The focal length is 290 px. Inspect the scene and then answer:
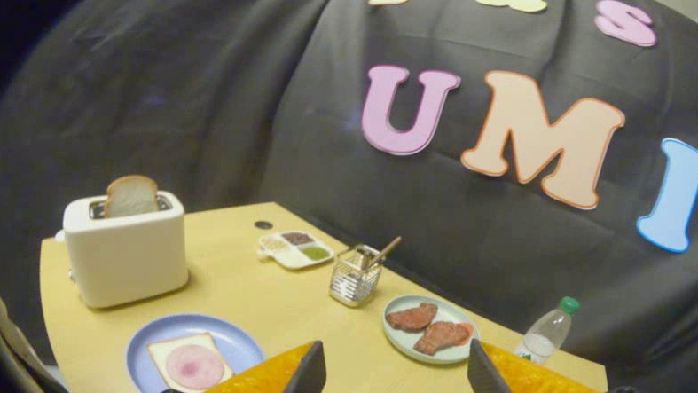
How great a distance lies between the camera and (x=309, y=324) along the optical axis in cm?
47.8

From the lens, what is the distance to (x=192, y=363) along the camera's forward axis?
29.2 centimetres

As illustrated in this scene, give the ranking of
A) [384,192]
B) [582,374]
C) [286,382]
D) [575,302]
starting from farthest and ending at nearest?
[384,192] → [582,374] → [575,302] → [286,382]

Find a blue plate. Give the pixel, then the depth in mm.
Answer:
[234, 338], 370 mm

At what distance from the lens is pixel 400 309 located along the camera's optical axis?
551 mm

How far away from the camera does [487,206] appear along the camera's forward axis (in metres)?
0.636

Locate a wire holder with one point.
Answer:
(354,279)

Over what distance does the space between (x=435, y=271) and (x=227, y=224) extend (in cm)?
62.1

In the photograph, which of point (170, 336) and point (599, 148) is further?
point (599, 148)

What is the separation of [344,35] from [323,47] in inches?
3.69

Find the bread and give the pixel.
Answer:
[165, 352]

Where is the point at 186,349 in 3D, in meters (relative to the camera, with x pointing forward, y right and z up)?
(0.313, -0.248, -0.229)

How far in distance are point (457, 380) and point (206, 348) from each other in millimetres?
405

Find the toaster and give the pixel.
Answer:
(125,256)

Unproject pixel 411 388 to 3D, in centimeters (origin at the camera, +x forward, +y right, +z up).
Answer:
(34.8, 8.3, -33.7)

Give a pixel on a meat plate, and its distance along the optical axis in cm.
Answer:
(398, 338), 46.4 cm

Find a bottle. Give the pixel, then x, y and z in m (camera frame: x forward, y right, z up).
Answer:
(545, 334), at (0.302, 0.277, -0.223)

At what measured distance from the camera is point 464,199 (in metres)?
0.673

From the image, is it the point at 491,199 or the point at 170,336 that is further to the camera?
the point at 491,199

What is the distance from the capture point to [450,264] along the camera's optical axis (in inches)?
27.72

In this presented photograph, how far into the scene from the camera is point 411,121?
29.72 inches

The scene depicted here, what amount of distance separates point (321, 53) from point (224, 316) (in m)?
0.955

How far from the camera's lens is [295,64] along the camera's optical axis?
39.59 inches
